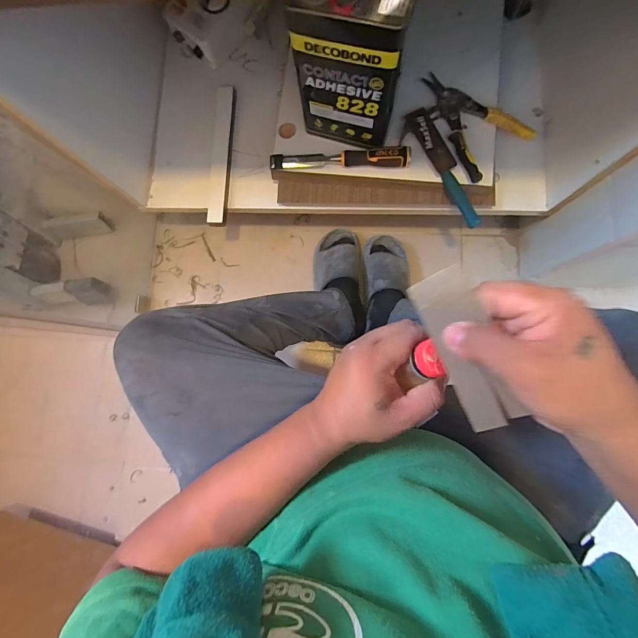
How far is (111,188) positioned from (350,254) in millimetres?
517

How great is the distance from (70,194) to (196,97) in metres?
0.40

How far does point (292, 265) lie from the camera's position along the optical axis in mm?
841

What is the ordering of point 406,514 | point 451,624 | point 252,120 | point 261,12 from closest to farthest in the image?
point 451,624 → point 406,514 → point 261,12 → point 252,120

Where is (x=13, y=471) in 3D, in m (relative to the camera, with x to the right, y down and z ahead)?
(-0.809, 0.403, 0.868)

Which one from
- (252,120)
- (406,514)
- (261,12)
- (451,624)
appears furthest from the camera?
(252,120)

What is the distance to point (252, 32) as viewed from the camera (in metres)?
0.72

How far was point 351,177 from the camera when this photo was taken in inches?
26.09

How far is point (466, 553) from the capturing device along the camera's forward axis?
0.23 metres

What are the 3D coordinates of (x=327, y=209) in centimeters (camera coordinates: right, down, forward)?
(1.7, -23.2, 69.5)

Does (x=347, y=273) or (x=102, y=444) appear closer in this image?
(x=347, y=273)

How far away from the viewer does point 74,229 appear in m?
0.95

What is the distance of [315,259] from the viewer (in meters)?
0.80

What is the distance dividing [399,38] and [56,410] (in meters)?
1.13

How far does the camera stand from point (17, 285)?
0.80 m

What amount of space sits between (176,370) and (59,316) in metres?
0.65

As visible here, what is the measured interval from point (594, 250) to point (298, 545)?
64.4 centimetres

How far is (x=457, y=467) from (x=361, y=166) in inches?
22.07

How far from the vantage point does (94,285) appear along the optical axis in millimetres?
782

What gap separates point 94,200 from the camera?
0.85 meters

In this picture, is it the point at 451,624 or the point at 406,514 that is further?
the point at 406,514

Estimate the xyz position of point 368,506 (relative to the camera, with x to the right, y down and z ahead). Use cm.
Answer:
(3.9, 14.7, 25.8)

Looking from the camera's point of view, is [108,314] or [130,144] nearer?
[130,144]
